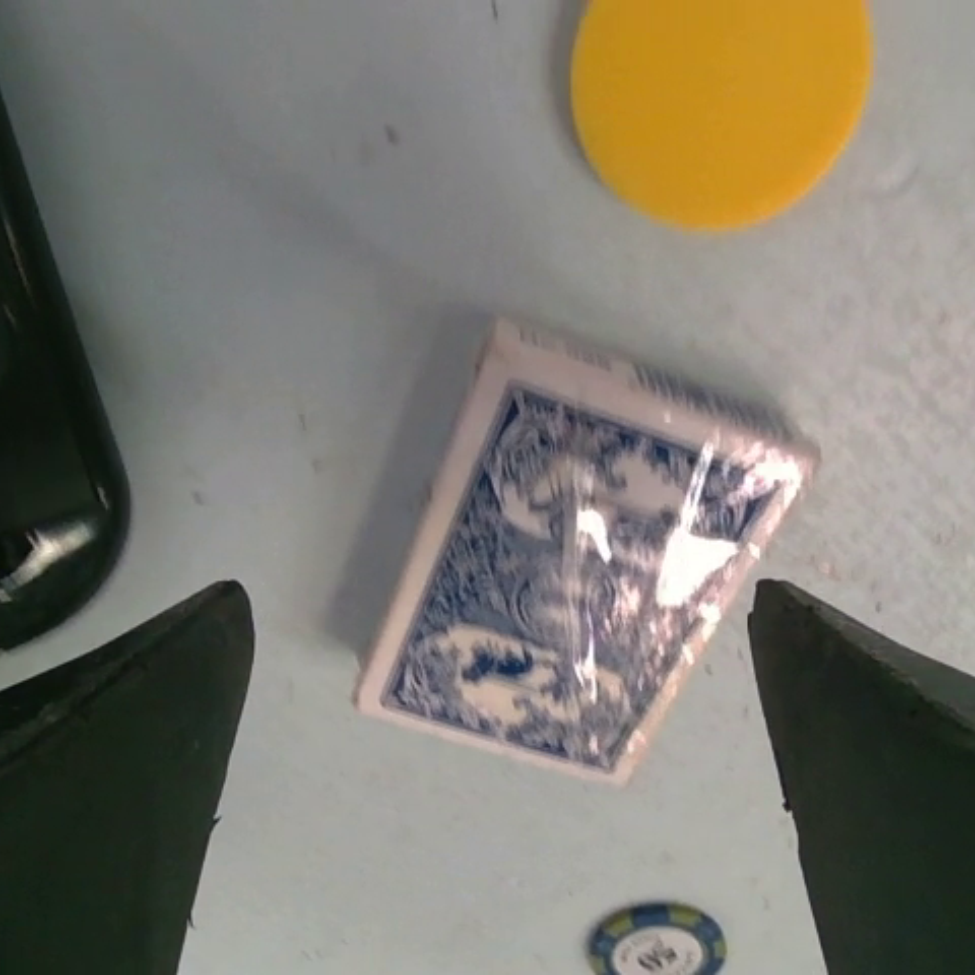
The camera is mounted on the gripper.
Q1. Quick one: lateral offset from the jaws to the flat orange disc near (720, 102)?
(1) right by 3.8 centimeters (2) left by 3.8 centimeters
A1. (1)

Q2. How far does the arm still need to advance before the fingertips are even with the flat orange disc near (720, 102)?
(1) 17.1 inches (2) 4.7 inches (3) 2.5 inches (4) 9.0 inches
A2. (3)

